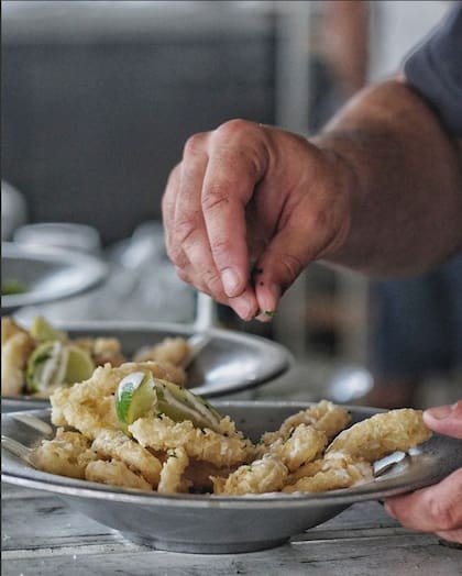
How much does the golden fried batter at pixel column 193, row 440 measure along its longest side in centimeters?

7.5

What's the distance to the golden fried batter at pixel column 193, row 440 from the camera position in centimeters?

98.1

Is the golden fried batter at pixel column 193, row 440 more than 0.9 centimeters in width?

Yes

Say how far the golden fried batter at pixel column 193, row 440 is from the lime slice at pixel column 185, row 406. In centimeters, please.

4.5

